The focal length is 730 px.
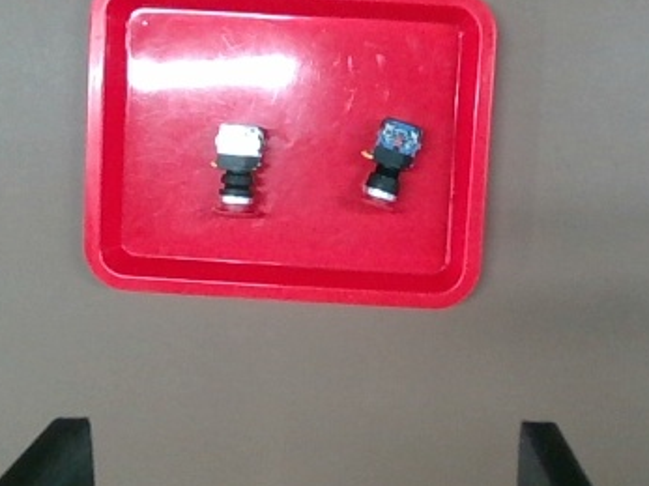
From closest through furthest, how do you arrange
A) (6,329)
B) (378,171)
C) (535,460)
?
1. (535,460)
2. (378,171)
3. (6,329)

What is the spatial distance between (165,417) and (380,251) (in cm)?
24.6

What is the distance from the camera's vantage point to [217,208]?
63.6cm

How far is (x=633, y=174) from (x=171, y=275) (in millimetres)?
409

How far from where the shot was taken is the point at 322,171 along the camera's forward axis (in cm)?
62.9

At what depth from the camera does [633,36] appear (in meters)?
0.599

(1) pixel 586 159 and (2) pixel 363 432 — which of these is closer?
(1) pixel 586 159

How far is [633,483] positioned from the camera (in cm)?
66.3

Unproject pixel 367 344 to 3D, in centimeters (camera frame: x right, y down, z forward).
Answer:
(3.9, 8.9, 65.2)

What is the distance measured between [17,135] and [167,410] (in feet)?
0.908

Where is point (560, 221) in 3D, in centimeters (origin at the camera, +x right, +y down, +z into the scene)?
(20.7, -1.9, 62.8)

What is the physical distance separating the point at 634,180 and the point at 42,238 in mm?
523

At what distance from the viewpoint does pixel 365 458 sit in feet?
2.195

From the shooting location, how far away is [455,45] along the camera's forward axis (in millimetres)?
606

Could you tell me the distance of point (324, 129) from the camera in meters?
0.623

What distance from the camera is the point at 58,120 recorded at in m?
0.631

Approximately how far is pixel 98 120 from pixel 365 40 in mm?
234

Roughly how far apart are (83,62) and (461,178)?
339mm

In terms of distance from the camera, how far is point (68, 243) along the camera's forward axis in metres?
0.648

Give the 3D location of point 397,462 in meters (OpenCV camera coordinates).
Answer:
(0.067, 0.198, 0.669)

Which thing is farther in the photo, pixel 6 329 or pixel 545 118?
pixel 6 329

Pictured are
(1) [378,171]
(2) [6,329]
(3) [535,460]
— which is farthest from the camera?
(2) [6,329]

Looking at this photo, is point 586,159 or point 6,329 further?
point 6,329
